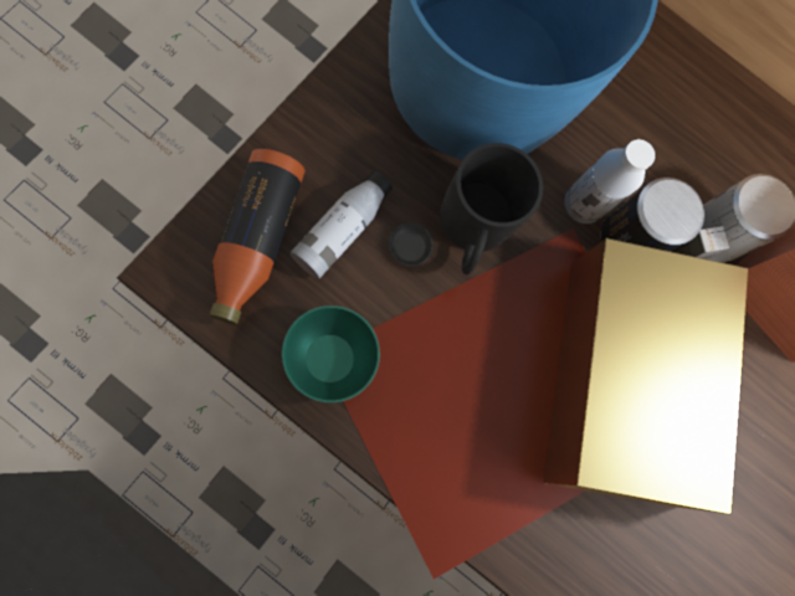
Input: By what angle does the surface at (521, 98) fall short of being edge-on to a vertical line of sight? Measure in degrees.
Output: 0°
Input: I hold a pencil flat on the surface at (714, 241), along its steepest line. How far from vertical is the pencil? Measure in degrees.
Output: 90°
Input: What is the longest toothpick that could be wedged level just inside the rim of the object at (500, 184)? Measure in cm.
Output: 8.3 centimetres
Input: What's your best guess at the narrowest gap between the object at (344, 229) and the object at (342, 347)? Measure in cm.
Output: 3.9 centimetres
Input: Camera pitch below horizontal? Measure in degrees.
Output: 76°
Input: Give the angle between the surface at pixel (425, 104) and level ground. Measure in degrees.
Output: 86°
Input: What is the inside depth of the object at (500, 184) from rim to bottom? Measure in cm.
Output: 10.1 centimetres
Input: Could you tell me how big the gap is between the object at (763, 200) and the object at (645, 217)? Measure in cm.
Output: 3.5 centimetres
